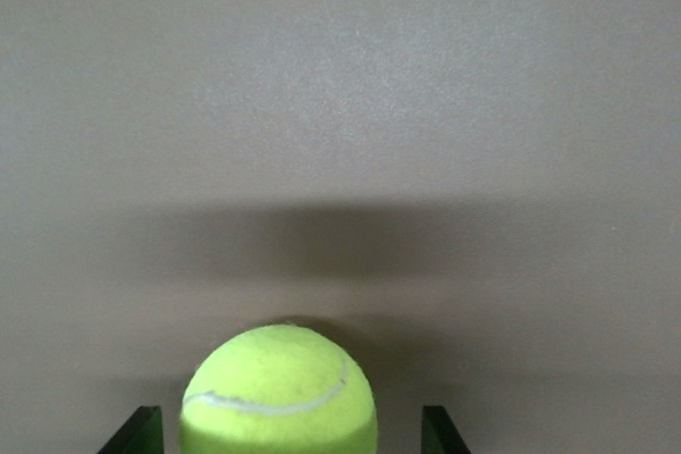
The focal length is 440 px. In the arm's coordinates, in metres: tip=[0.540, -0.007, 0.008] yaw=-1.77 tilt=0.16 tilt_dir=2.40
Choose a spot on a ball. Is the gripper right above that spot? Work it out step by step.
Ball: pixel (279, 420)
Going straight down, the gripper lands at: (293, 414)
Error right in the picture ≈ 0.001 m
Error up in the picture ≈ 0.020 m
Picture right, in the arm's axes = (cos(yaw), sin(yaw)) = (cos(-1.77), sin(-1.77)) = (-0.198, -0.980)
Picture up, in the arm's axes = (-sin(yaw), cos(yaw)) = (0.980, -0.198)
Move = error right · picture right + error up · picture up = 0.001 · (-0.198, -0.980) + 0.020 · (0.980, -0.198) = (0.019, -0.005) m
Target = tip + move = (0.540, -0.007) + (0.019, -0.005) = (0.559, -0.012) m
Distance to move = √(0.019² + (-0.005)²) = 0.01965 m
Lined up (within 0.02 m)? 0.01965 < 0.02, so yes
